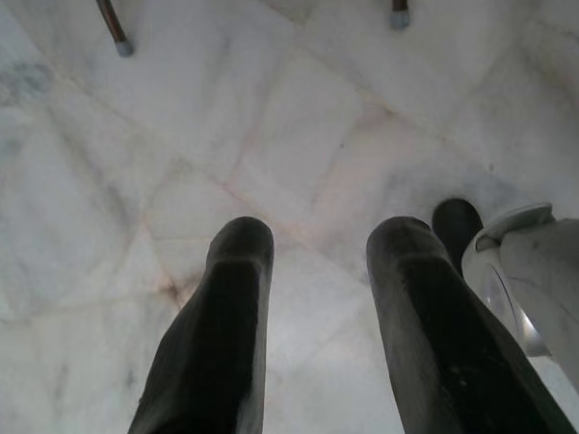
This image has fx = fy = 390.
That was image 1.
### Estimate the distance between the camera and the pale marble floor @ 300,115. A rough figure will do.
60 cm

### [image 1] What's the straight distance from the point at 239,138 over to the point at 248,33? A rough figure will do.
16 cm

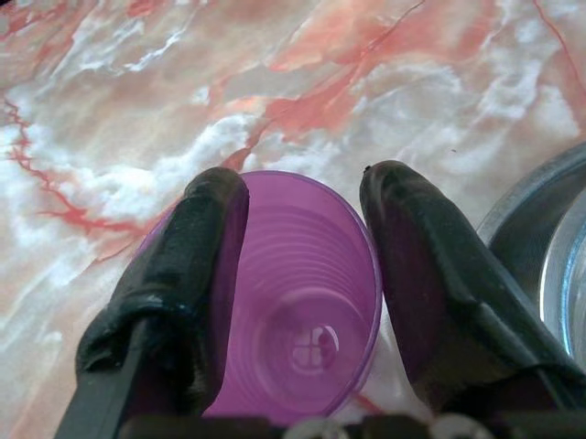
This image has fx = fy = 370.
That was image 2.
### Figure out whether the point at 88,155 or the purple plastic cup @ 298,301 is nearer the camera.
The purple plastic cup @ 298,301

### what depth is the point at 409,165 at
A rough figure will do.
20 cm

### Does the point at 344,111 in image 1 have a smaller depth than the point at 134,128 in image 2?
No

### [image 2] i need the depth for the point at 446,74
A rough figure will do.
22 cm

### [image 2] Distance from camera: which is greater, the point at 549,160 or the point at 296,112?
The point at 296,112

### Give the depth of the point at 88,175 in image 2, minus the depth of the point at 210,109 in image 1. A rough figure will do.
-36 cm

